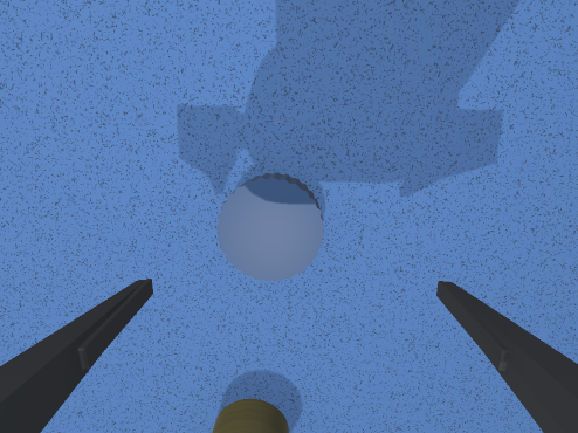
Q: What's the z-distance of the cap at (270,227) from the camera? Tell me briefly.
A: About 0.136 m.
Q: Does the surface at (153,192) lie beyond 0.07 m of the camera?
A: Yes
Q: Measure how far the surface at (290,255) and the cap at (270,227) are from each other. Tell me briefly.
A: Looks like 0.017 m.
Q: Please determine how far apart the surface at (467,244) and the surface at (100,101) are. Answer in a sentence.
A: It's about 0.211 m.
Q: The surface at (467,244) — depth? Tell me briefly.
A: 0.159 m from the camera.
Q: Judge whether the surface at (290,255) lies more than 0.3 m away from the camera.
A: No
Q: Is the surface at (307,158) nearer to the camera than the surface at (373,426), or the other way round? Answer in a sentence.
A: The surface at (307,158) is closer.
